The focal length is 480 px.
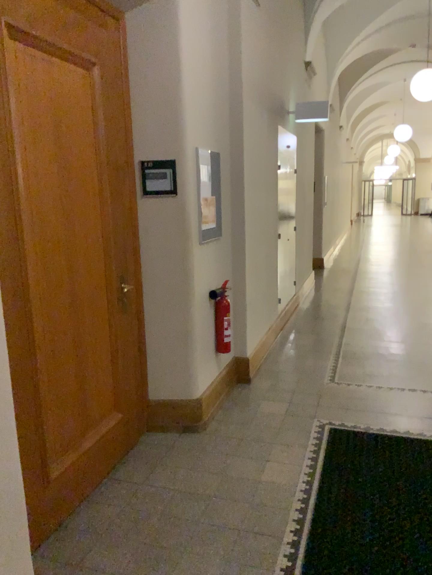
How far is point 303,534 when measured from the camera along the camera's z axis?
2.12 meters

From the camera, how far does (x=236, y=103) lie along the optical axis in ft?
12.0

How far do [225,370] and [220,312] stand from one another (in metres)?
0.49

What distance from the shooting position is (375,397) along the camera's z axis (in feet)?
11.5

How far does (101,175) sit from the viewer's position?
255 centimetres

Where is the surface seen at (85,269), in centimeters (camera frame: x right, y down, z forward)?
(-66, -6, 241)

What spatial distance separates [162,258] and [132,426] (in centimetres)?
106

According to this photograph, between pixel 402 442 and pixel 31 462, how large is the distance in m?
2.08

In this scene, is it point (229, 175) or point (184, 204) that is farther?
point (229, 175)

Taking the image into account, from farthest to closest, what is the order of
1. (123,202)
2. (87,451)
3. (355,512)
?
(123,202)
(87,451)
(355,512)

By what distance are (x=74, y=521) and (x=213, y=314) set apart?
1562 millimetres

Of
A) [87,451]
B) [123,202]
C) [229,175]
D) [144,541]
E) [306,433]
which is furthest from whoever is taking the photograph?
[229,175]

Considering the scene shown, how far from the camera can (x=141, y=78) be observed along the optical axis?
2734 millimetres

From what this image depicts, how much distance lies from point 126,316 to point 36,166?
1.08 metres

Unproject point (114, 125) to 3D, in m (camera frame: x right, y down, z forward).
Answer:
(-0.56, -0.88, 2.68)

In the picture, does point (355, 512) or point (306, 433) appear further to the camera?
point (306, 433)

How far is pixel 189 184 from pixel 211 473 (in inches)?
66.2

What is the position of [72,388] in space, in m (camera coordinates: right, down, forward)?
(-0.70, 0.53, 2.33)

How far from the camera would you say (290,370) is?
4133 millimetres

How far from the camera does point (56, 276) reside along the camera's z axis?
2180mm

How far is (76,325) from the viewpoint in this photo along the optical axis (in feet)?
7.72

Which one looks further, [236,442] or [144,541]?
[236,442]

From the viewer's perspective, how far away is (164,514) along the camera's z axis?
2.29 m
